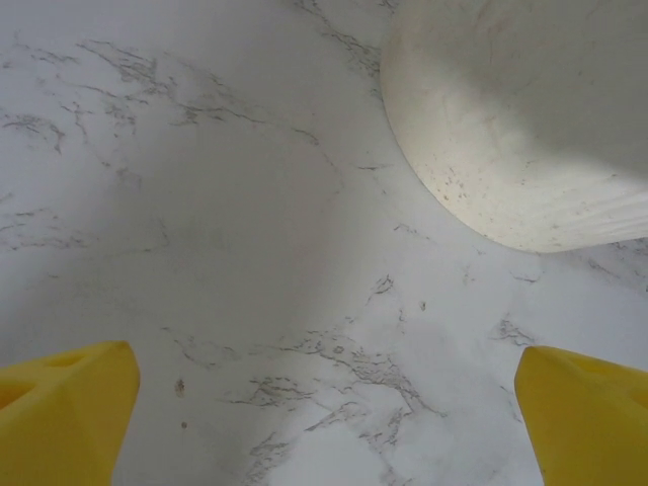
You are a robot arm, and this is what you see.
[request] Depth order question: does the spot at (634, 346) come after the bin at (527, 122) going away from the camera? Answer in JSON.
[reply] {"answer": true}
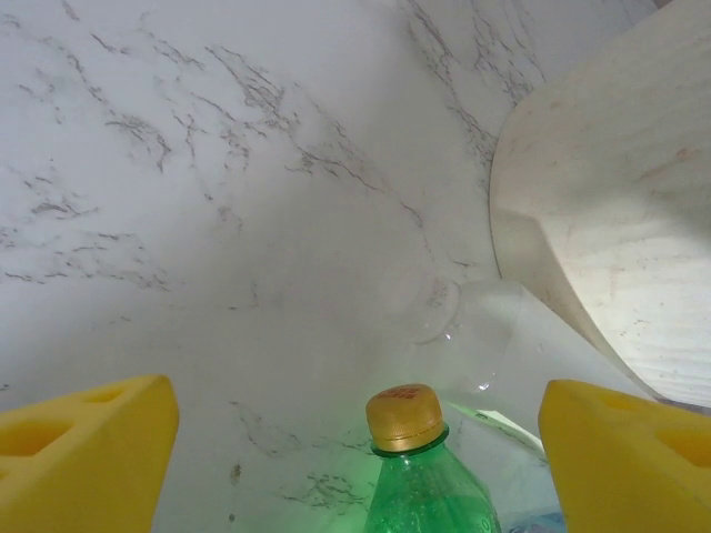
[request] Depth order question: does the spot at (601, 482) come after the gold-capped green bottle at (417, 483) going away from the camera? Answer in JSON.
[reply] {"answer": false}
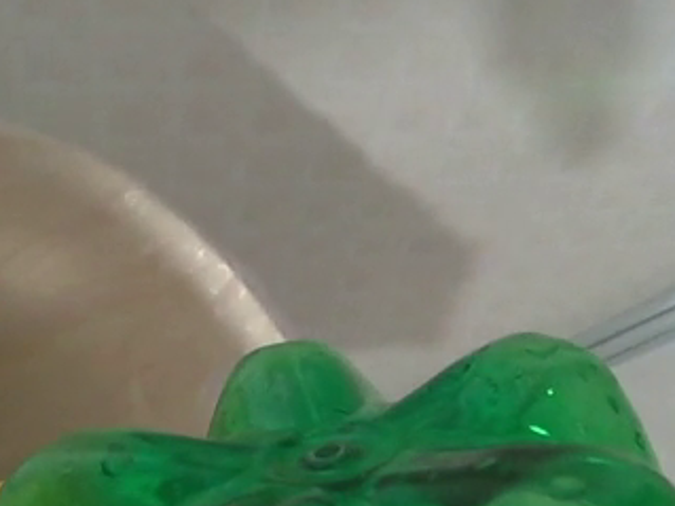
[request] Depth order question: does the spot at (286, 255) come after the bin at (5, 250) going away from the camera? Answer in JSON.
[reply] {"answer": true}
